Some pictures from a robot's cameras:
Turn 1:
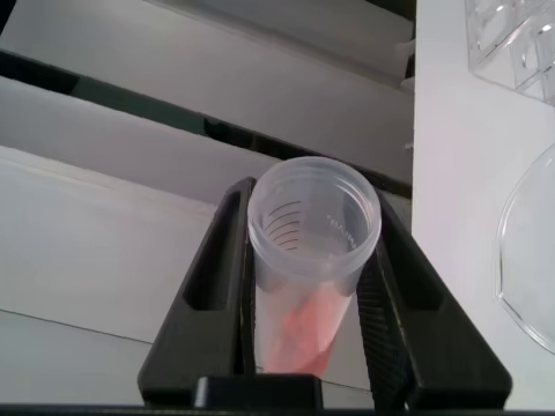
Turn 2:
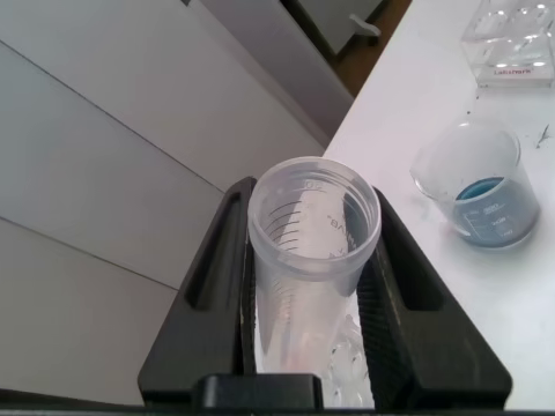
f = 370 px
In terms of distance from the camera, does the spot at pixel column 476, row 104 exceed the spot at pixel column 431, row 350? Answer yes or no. yes
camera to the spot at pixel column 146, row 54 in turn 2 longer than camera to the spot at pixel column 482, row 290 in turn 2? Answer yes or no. yes
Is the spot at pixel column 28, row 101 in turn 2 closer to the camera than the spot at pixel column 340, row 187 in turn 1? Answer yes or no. no
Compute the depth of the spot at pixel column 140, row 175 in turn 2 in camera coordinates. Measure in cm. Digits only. 117.5
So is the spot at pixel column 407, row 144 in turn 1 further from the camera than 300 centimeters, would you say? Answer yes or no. no
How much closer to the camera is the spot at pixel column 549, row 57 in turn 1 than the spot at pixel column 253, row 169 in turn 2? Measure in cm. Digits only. 105.7
